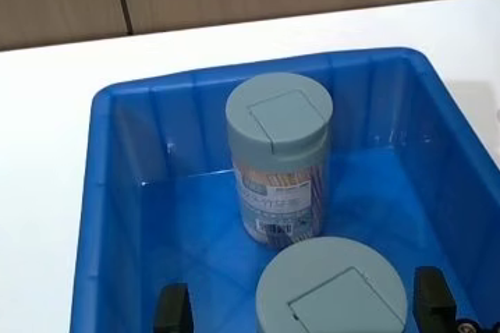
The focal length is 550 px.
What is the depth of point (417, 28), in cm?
45.6
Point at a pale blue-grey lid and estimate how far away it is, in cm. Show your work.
Position in the image: (330, 298)
Endpoints: (258, 319), (405, 319)
Span in the image = 405 - 258 = 147 px
Physical span ≈ 4.5 cm
Depth = focal length · physical span / span in the image = 550 · 4.5 / 147 = 16.8 cm
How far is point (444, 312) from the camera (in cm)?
16.2
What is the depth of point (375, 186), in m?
0.32
